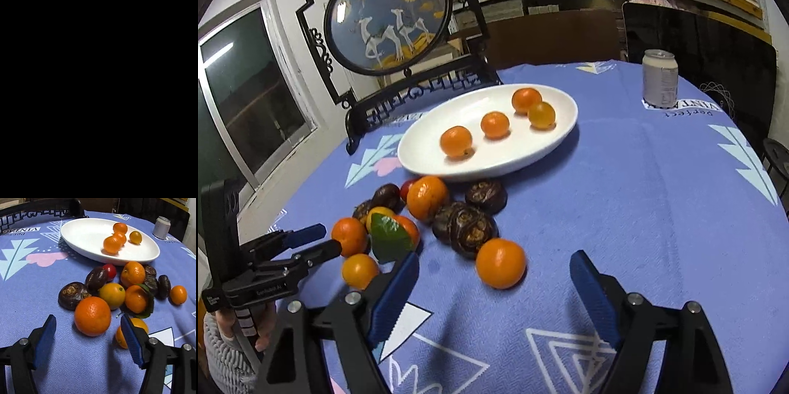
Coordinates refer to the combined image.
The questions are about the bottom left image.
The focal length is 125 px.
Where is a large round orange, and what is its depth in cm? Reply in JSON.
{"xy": [92, 316], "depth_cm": 12.4}
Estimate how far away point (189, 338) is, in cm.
14.6
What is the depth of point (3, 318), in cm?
14.0
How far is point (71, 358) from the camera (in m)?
0.12
